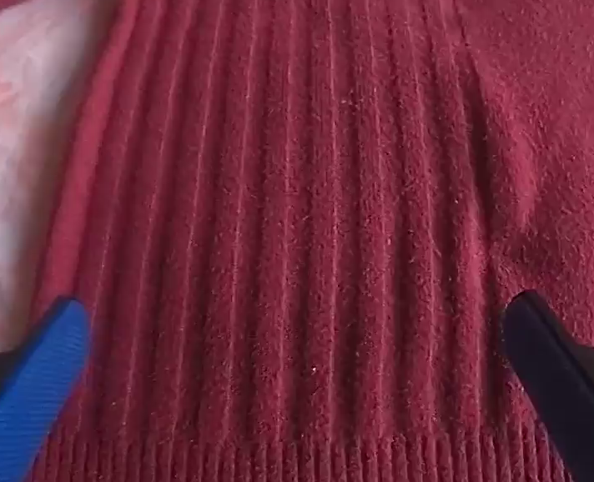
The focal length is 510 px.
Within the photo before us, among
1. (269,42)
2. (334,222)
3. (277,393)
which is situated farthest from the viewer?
(269,42)

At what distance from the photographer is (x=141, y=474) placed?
0.213m

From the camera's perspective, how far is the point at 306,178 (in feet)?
0.869

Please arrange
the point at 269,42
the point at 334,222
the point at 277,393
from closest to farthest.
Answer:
the point at 277,393 → the point at 334,222 → the point at 269,42

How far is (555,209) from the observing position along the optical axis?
0.252 meters

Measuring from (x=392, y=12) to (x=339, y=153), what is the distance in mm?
108

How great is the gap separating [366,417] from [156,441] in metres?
0.096

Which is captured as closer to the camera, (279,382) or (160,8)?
(279,382)

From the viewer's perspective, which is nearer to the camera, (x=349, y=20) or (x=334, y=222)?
(x=334, y=222)

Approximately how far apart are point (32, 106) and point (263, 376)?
22.2cm

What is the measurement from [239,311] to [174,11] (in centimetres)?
19.6

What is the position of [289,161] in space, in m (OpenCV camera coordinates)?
(-0.004, -0.042, 0.267)

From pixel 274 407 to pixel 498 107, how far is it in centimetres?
20.0

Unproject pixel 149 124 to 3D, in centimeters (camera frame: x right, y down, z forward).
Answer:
(-8.3, -6.4, 27.7)

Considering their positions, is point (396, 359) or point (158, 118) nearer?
point (396, 359)

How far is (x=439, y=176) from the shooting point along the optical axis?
26.3cm

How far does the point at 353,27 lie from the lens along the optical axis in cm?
29.3

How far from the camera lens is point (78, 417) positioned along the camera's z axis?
0.734 ft

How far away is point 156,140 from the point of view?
0.898 ft

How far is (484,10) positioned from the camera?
0.988ft

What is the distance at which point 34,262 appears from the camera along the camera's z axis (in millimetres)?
258

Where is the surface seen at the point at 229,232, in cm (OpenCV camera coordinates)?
(-3.3, -0.4, 25.6)

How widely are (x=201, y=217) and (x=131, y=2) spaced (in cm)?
15.9
